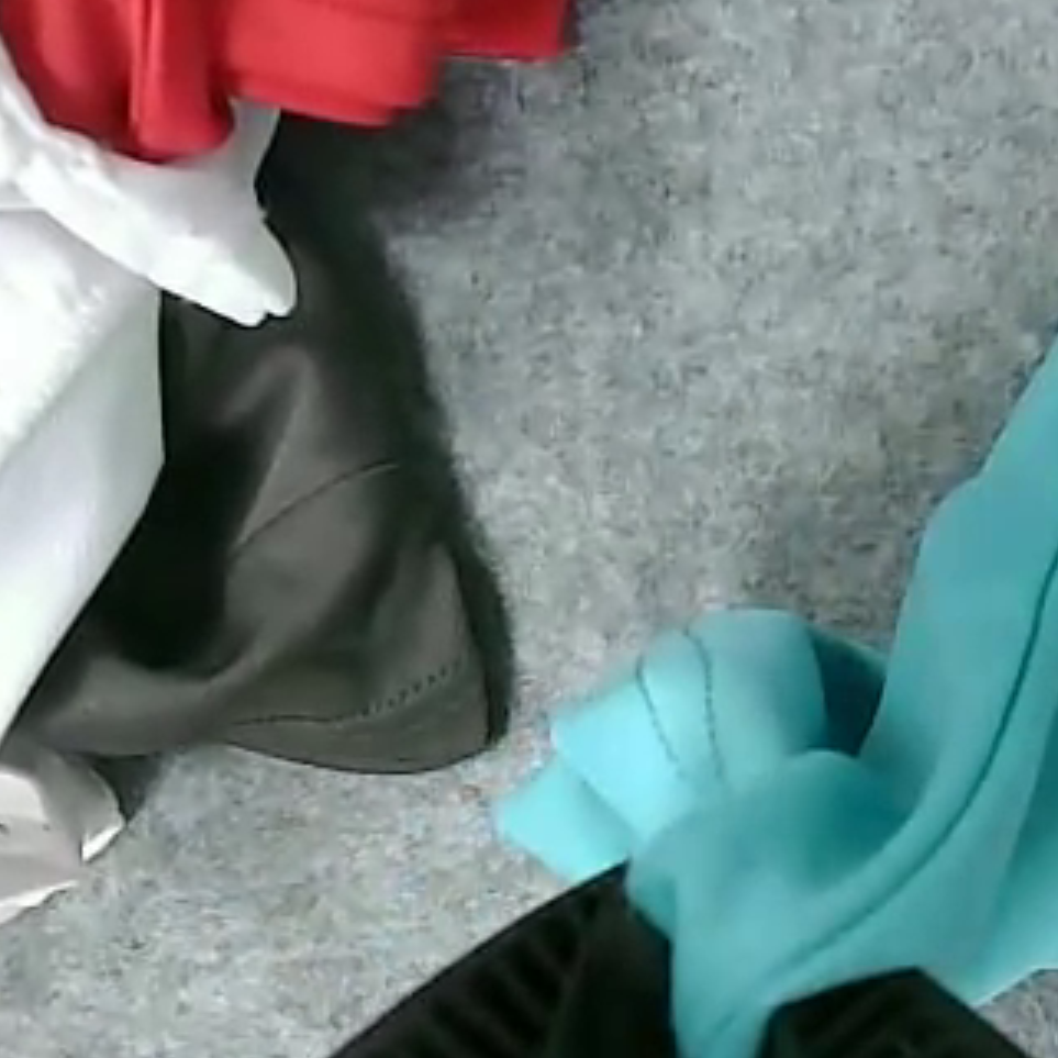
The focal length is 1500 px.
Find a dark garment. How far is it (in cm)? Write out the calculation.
Location: (278, 611)
Endpoints: (254, 751), (284, 198)
Span in the image = sqrt((284 - 254)**2 + (751 - 198)**2) = 554 px
Real span ~ 8.9 cm
Depth = focal length * real span / span in the image = 1500 * 8.9 / 554 = 24.1 cm
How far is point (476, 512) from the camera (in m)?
0.25
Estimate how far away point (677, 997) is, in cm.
12.2
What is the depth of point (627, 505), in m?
0.24
